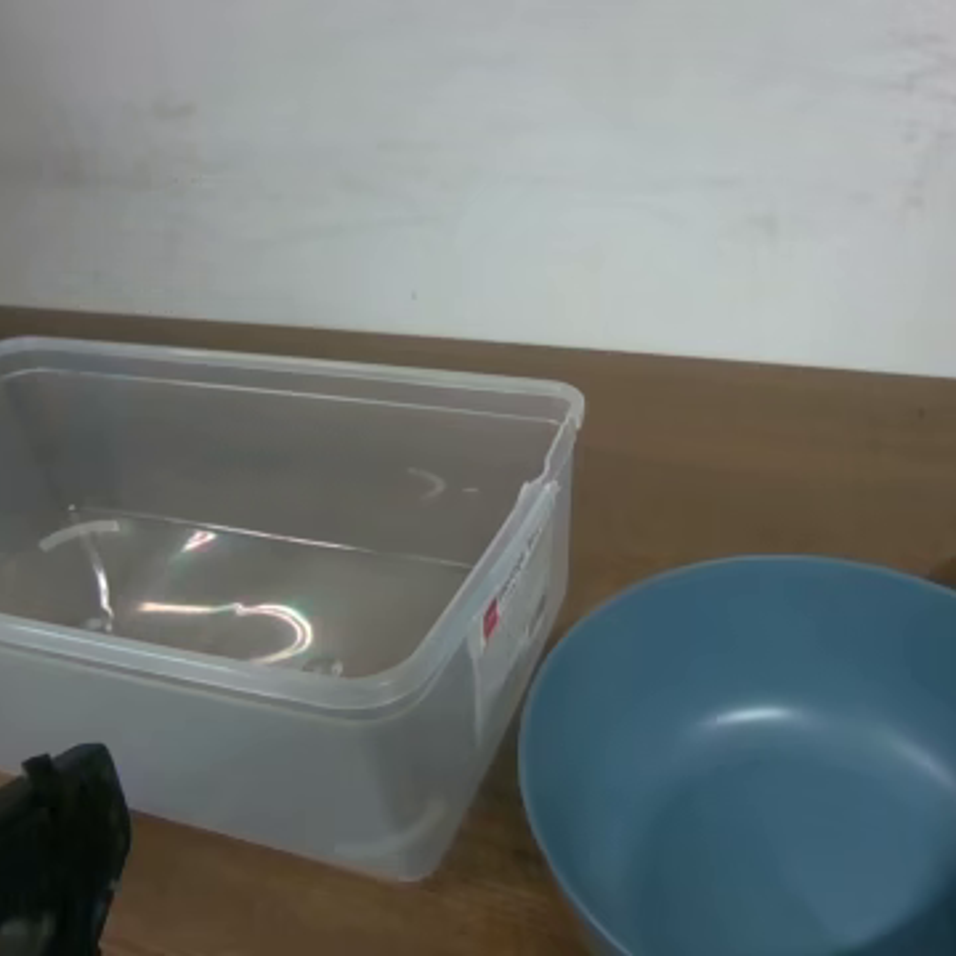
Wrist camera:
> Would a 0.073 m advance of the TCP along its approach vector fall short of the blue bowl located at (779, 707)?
yes
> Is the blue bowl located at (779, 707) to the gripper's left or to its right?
right
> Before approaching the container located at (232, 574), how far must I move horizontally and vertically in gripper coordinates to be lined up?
0.153 m left, then 0.149 m down
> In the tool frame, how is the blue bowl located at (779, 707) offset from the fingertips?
0.086 m right, then 0.136 m down, then 0.178 m forward
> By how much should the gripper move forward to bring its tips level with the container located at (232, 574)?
about 0.291 m
